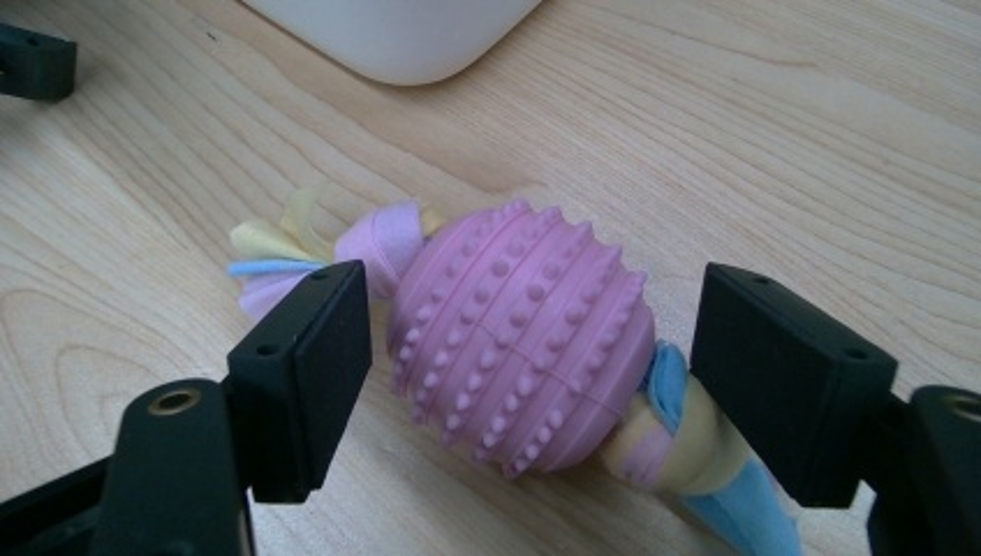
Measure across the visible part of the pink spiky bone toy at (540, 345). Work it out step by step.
True size: about 4.3 cm
Edges: (479, 459), (597, 241)
Size in pixels = sqrt((597 - 479)^2 + (459 - 241)^2) = 248 px
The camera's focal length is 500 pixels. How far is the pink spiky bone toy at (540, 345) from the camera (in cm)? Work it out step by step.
Depth = focal length * true size / size in pixels = 500 * 4.3 / 248 = 8.7 cm
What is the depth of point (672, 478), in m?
0.085
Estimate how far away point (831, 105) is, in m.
0.167
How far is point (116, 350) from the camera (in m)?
0.143
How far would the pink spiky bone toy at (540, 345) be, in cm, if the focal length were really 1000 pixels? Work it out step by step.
Depth = focal length * true size / size in pixels = 1000 * 4.3 / 248 = 17.3 cm
